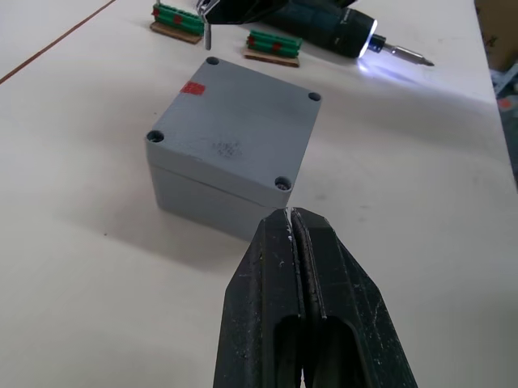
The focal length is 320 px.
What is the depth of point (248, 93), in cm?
17.1
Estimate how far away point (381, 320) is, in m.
0.059
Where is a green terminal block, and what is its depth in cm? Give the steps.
Location: (263, 42)
Edge pixels: (247, 39), (298, 49)
Apparent size = sqrt((298 - 247)**2 + (49 - 39)**2) = 52 px
True size ~ 4.7 cm
Depth = focal length * true size / apparent size = 320 * 4.7 / 52 = 28.9 cm
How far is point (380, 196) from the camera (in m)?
0.219
